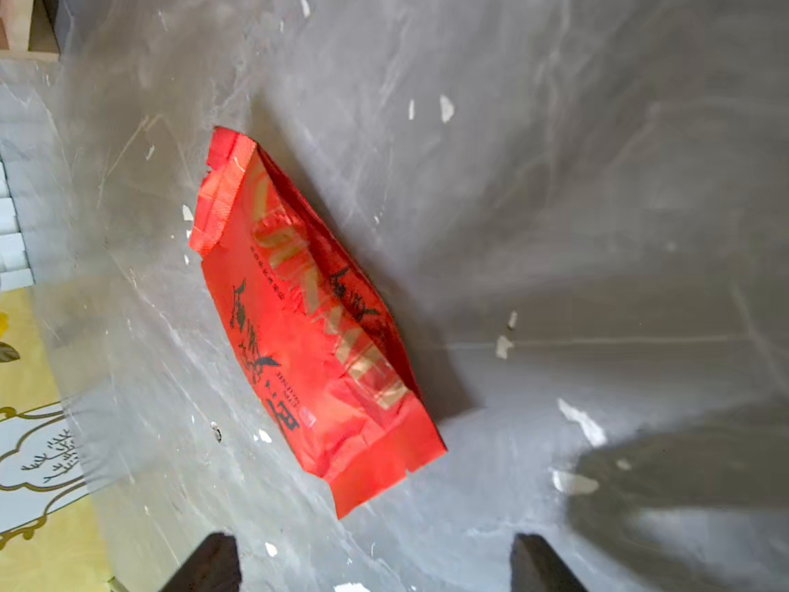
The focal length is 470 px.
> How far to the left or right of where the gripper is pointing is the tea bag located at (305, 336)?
1.7 cm to the left
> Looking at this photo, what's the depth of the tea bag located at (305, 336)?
12.8 cm
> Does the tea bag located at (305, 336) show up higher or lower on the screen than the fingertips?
higher
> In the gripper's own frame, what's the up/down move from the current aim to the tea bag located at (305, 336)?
2.1 cm up
